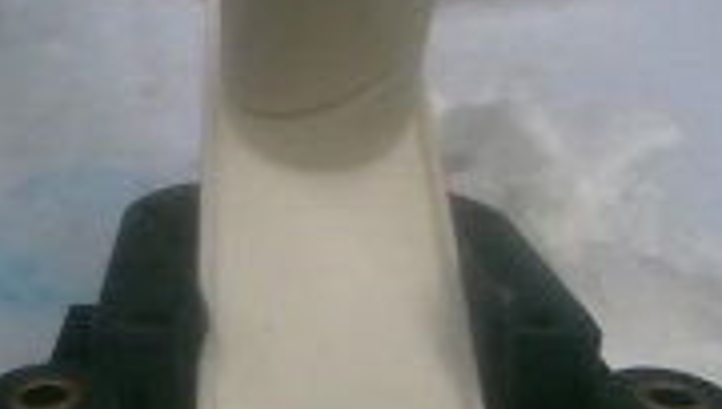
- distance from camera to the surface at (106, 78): 22.8 centimetres.
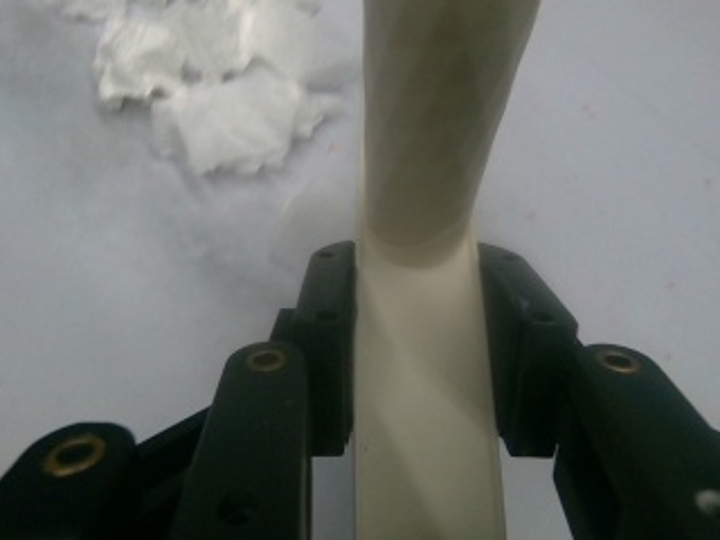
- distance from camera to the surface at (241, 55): 25.4 centimetres.
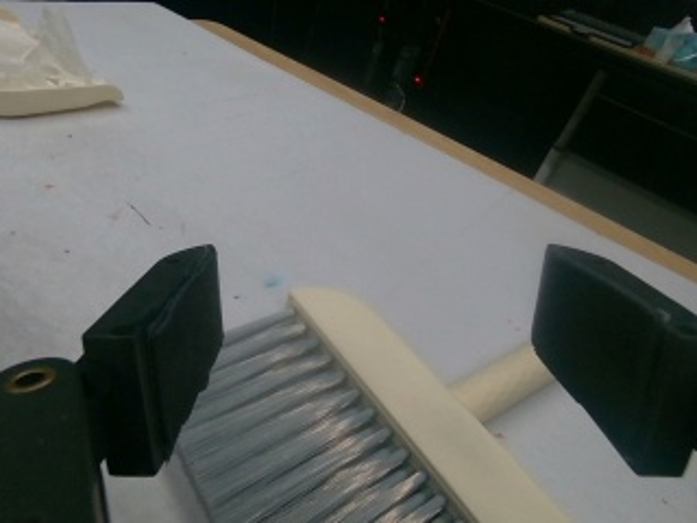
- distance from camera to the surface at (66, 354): 18.2 centimetres.
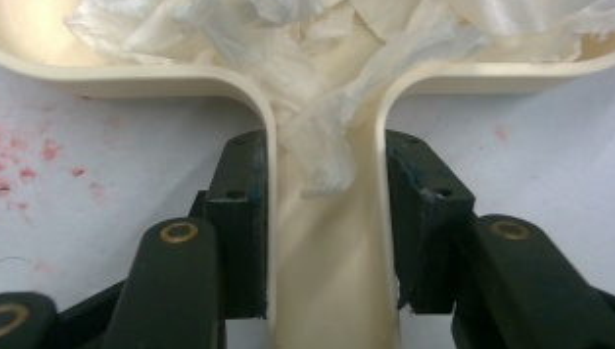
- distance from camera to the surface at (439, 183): 7.6 centimetres.
